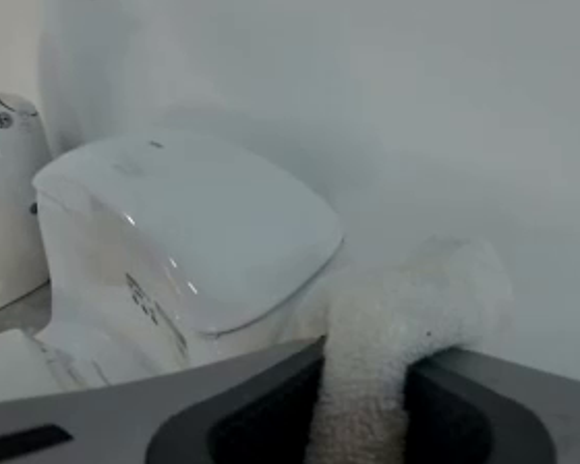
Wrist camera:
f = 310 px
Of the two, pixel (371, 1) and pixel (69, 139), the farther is pixel (69, 139).
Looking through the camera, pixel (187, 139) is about 0.32 m away.
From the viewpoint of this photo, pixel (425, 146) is 0.37 m away.
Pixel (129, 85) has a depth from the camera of 0.75 m.
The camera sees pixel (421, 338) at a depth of 0.08 m.
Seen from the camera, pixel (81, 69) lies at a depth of 0.91 m.
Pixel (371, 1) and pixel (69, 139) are 1.46 m apart.
